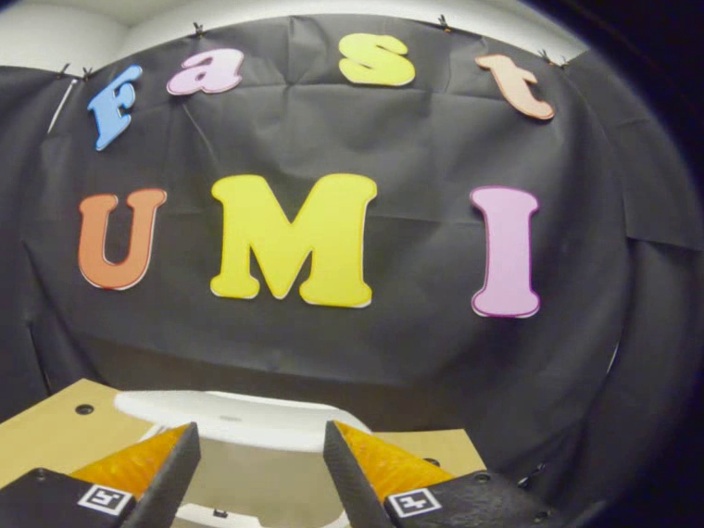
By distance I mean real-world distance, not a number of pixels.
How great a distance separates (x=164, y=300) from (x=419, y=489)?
69.1cm

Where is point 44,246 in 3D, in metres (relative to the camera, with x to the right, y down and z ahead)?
(-0.898, -0.105, 0.522)

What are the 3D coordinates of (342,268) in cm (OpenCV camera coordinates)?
(-1.9, 0.9, 59.9)

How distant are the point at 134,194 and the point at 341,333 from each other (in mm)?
652

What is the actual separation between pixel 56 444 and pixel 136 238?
618mm

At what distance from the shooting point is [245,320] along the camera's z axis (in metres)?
0.589

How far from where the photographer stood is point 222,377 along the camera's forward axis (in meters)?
0.578

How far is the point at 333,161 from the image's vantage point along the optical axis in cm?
61.3

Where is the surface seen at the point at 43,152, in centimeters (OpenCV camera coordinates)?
(-90.7, -47.8, 47.0)

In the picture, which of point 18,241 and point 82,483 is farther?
point 18,241

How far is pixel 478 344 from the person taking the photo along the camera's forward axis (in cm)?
58.9

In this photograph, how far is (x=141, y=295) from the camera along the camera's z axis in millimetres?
576

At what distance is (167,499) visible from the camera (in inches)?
2.23

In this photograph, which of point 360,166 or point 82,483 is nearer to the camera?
point 82,483

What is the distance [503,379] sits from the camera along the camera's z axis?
600 millimetres

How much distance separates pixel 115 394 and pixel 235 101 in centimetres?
96.7

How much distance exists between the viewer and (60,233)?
54.3 cm

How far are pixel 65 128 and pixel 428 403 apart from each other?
1401mm

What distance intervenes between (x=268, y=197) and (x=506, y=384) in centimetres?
74.6

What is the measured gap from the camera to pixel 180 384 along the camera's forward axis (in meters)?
0.575
